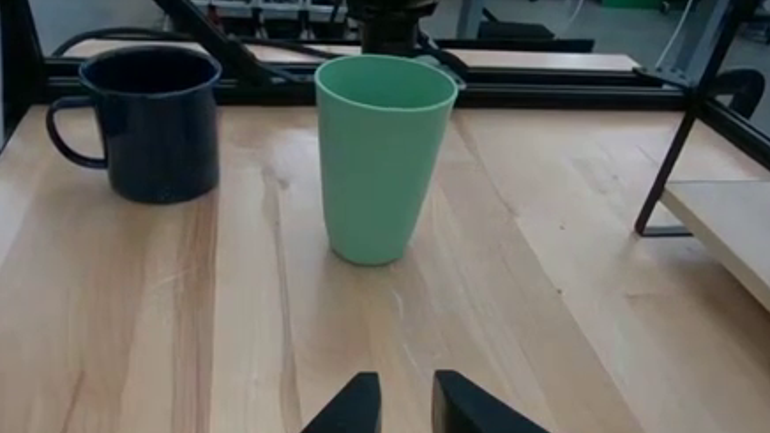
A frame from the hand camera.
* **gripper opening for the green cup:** 7.0 cm.
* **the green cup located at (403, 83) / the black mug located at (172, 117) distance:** 16.1 cm.
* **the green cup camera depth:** 37.4 cm.
